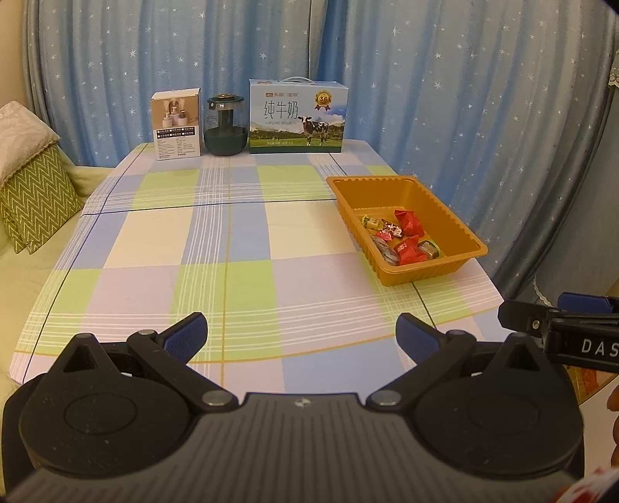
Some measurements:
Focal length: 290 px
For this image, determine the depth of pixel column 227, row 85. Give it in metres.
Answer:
about 0.925 metres
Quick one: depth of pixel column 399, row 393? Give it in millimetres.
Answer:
about 61 millimetres
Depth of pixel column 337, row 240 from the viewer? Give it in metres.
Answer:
about 0.514 metres
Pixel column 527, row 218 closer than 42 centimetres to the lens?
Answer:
no
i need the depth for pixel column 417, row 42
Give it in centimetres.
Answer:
about 74.4 centimetres
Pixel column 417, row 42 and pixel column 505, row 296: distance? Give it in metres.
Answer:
about 1.352 metres
